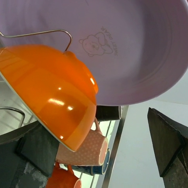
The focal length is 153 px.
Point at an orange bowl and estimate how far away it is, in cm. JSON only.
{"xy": [44, 89], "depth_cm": 10.2}
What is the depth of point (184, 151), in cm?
7.8
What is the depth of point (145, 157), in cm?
74.2
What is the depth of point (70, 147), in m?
0.12
